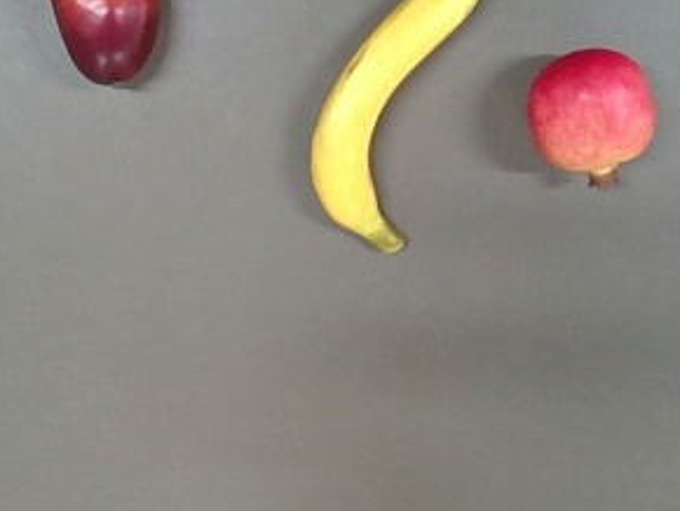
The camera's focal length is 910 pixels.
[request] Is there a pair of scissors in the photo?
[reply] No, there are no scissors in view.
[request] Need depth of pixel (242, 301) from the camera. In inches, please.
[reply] 25.4
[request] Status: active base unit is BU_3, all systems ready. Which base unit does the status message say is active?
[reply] BU_3
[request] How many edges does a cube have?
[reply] Twelve edges
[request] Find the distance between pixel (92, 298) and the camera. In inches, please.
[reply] 25.2
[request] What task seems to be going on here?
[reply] It looks like items of fruit are laid out on a flat surface, perhaps to be picked up or sorted.
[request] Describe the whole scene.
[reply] Three pieces of fruit lie on a plain gray surface: a dark red, shiny one at the upper left, a yellow banana near the top middle, and a round pinkish-red one at the upper right. The dark red fruit and the banana are cut off by the top edge of the photo. The lower half of the surface is empty.
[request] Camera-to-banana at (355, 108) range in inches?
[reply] 23.0
